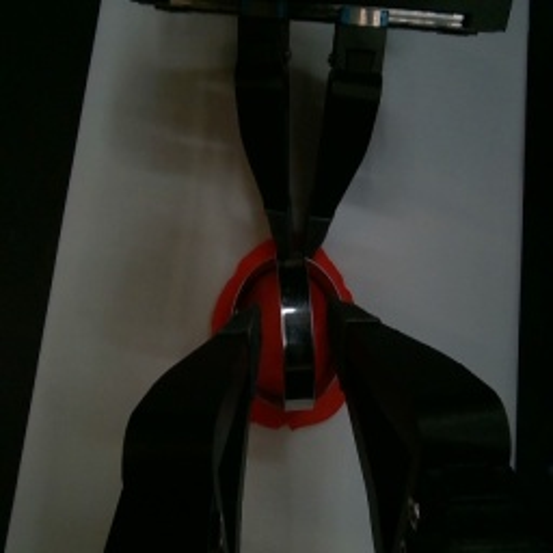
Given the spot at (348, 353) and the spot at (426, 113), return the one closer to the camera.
spot at (348, 353)

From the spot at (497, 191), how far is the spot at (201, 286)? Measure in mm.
195

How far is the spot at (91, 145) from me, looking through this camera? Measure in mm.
204

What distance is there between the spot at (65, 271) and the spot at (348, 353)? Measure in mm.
169

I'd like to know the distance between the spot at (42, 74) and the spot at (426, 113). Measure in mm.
243

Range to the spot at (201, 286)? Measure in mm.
200

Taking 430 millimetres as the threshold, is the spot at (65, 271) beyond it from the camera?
No

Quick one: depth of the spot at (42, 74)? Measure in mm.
206

